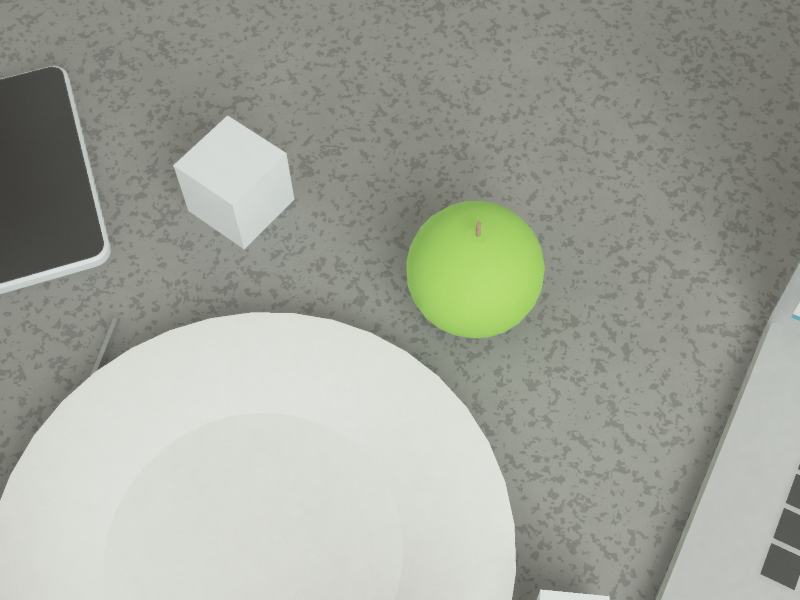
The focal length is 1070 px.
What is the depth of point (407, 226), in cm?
59.9
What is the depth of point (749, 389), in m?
0.533
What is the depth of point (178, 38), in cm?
67.2
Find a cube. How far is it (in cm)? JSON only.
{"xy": [235, 181], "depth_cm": 56.4}
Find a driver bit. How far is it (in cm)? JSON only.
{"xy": [106, 345], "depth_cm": 56.0}
